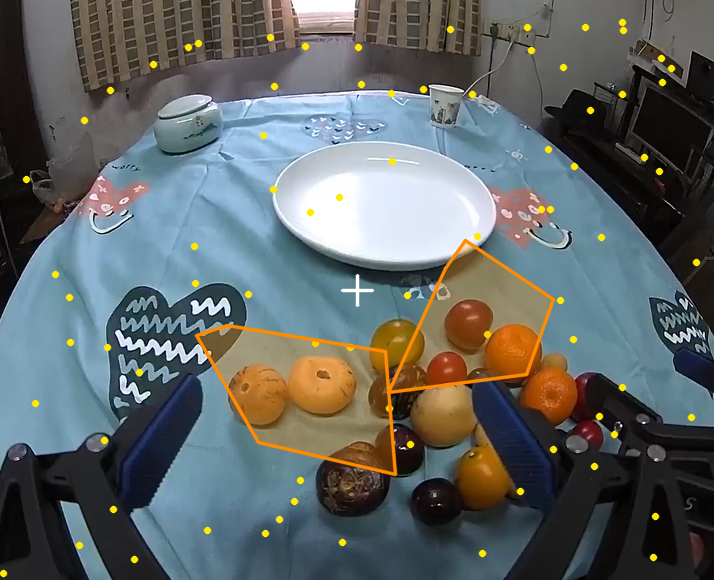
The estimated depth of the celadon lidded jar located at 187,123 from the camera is 18.4 inches.
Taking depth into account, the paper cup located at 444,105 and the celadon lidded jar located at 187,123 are 19.0 inches apart.
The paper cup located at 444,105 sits 22.1 inches from the camera.
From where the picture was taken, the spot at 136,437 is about 2.6 inches away.
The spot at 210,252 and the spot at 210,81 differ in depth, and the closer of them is the spot at 210,252.
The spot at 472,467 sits 6.6 inches from the camera.
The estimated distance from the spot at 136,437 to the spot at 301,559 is 5.8 inches.
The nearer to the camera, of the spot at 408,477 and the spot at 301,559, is the spot at 301,559.
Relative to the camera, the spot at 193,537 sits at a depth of 5.8 inches.
